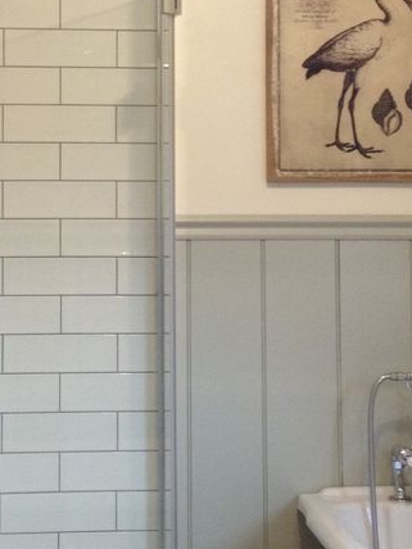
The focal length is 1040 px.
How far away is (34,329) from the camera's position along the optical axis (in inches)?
84.7

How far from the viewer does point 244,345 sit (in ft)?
9.18

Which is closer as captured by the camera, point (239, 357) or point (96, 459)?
point (96, 459)

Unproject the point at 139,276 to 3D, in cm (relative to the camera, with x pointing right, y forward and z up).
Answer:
(-15, 238, 0)

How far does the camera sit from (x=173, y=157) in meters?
2.51

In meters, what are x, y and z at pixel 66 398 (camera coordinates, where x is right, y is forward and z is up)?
(-0.30, 2.23, -0.26)

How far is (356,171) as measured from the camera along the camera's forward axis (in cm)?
280

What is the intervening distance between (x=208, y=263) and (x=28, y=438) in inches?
31.5

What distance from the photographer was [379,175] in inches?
111

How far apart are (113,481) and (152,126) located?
2.62 feet

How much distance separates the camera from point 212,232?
2770 mm

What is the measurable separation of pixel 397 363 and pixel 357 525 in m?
0.44

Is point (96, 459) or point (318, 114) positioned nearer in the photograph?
point (96, 459)

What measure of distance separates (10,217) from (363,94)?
1147 millimetres

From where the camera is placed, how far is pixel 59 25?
2151 mm

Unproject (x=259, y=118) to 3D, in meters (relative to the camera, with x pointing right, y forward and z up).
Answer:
(0.14, 2.79, 0.42)

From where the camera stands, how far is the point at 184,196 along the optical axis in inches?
109

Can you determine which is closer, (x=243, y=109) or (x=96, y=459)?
(x=96, y=459)

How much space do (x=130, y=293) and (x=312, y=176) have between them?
692 millimetres

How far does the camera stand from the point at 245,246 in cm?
279

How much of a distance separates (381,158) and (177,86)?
1.90 ft
